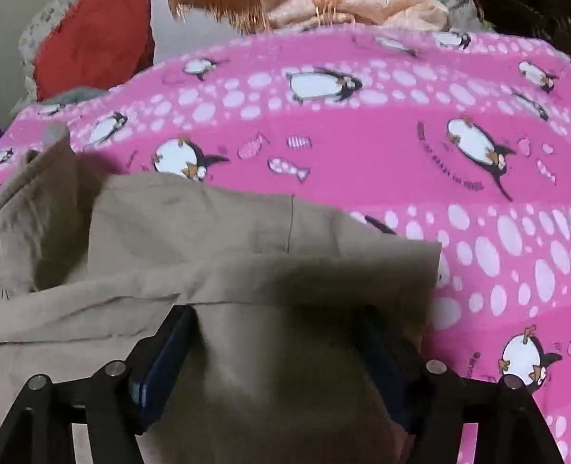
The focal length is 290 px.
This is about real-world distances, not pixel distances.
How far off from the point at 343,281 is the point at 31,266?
144 millimetres

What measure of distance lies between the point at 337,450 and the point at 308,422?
0.02 m

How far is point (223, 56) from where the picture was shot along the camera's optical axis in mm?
249

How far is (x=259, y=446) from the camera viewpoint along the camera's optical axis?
8.3 centimetres

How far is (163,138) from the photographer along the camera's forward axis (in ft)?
0.61

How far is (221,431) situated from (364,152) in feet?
0.50

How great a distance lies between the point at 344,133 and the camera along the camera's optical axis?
16.2cm

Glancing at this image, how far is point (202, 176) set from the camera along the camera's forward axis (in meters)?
0.16

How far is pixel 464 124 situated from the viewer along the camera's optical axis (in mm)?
158

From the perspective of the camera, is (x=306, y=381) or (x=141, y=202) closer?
(x=306, y=381)

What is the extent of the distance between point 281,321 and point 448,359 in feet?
0.29

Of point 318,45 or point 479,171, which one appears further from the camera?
point 318,45

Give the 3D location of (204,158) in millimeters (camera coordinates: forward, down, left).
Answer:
(169, -45, 49)

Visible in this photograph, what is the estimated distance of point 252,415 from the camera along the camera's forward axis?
0.288 feet

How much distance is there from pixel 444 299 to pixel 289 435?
93mm

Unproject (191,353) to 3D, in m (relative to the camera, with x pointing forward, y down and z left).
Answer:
(0.100, 0.046, 0.035)

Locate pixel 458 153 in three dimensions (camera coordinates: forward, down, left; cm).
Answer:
(15.0, -4.7, -10.5)

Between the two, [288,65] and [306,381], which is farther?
[288,65]

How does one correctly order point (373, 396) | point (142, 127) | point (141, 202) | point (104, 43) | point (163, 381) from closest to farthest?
point (163, 381) < point (373, 396) < point (141, 202) < point (142, 127) < point (104, 43)

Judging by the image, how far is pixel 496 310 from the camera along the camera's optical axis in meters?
0.12

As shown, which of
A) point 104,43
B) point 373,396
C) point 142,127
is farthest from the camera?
point 104,43

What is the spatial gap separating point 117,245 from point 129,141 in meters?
0.11

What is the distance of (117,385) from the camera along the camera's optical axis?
61 millimetres
